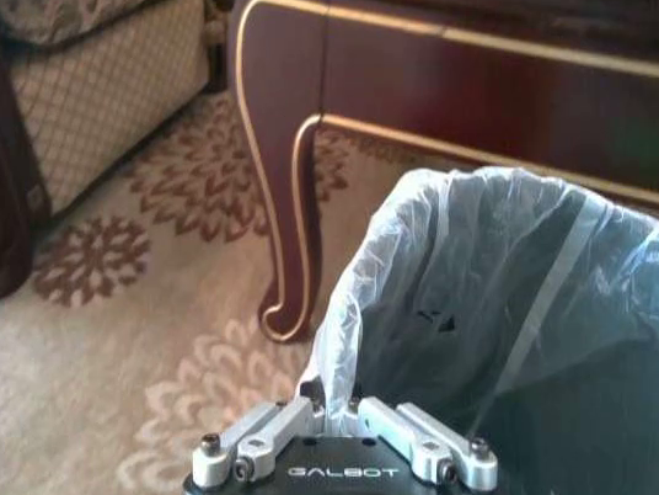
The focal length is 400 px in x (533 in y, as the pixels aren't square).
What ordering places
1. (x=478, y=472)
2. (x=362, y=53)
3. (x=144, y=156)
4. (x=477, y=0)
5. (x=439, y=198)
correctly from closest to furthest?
(x=478, y=472) < (x=439, y=198) < (x=477, y=0) < (x=362, y=53) < (x=144, y=156)

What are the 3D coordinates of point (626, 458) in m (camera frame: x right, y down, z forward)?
(0.167, 0.089, 0.230)

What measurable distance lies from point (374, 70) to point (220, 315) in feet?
1.399

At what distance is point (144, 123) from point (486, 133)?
2.742 ft

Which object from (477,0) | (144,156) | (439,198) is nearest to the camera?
(439,198)

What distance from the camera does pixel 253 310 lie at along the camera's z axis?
0.718m

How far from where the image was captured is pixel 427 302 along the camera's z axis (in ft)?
0.765

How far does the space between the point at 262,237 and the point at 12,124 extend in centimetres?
46.3

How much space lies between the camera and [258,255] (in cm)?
82.1

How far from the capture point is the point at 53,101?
71.1 cm

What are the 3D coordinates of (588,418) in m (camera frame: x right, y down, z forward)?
(0.152, 0.075, 0.240)

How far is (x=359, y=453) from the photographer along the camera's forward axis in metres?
0.127

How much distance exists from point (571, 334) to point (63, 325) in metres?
0.733

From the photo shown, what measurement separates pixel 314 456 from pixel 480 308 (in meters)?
0.152

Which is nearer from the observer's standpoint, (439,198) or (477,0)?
(439,198)

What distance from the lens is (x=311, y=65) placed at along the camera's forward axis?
467 millimetres

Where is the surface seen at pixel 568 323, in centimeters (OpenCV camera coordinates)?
(14.0, 3.3, 23.8)

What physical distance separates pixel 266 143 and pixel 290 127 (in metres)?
0.041

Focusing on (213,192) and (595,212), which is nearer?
(595,212)

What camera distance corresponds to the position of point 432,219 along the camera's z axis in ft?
0.720

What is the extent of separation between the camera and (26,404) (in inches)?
22.02

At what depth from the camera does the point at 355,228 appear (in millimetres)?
906

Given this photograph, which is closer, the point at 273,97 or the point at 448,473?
the point at 448,473
